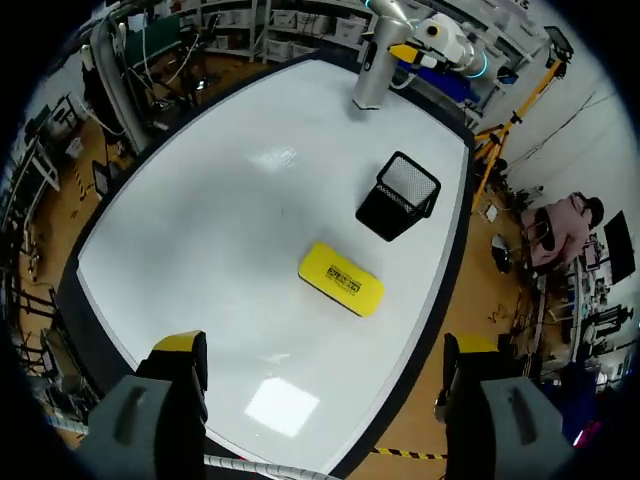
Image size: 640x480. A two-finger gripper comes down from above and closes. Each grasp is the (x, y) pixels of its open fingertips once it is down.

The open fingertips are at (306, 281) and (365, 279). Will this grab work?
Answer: No

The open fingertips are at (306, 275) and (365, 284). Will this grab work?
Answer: No

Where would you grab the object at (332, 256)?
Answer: [[325, 305], [353, 260]]

